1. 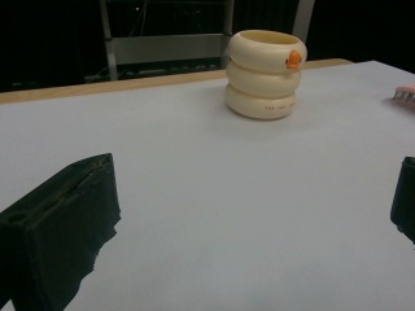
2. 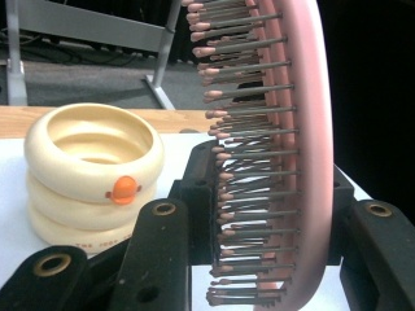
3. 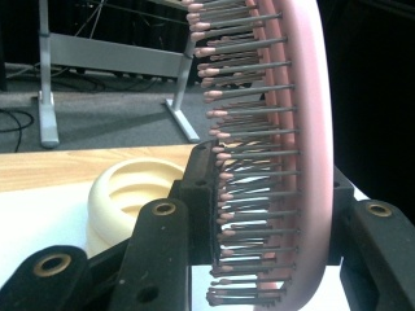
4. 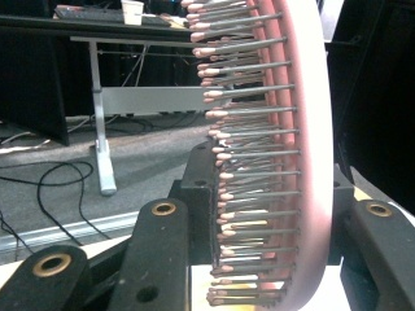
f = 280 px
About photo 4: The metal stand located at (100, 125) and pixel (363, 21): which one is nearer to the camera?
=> pixel (363, 21)
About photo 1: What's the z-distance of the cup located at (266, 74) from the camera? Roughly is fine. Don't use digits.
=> thirty-four centimetres
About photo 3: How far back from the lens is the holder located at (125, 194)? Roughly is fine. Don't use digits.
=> twenty-eight centimetres
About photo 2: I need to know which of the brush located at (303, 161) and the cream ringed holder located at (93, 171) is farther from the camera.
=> the cream ringed holder
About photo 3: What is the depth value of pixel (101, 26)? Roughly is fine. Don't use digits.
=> one hundred sixty-three centimetres
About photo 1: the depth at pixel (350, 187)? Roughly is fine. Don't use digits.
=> twenty-seven centimetres
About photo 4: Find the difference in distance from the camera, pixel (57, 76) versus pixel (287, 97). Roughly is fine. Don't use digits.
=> one hundred twenty-five centimetres
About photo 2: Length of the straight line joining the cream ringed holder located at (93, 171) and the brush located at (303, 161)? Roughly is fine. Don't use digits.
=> sixteen centimetres
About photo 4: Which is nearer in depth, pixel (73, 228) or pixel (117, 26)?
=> pixel (117, 26)
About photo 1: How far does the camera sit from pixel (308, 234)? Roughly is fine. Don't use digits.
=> twenty-two centimetres
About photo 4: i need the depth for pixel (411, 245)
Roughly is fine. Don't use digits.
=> six centimetres
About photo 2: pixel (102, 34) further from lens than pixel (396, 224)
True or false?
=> true
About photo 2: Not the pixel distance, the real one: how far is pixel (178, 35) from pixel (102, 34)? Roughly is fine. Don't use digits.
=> seventy-four centimetres
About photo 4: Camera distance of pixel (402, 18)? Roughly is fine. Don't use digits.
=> one hundred thirteen centimetres
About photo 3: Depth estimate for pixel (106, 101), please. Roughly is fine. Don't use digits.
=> one hundred eighty-one centimetres
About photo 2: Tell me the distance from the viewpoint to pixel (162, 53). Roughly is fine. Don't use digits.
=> one hundred seventy-one centimetres
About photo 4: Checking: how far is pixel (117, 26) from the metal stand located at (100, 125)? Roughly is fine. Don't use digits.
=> seventy-eight centimetres
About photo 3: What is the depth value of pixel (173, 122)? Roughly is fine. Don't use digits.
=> one hundred eighty-four centimetres
